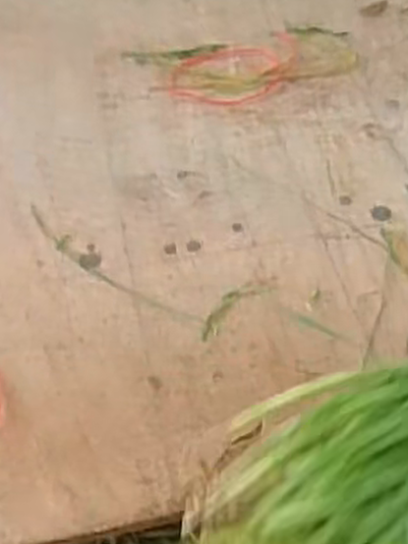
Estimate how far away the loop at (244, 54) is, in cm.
77.5
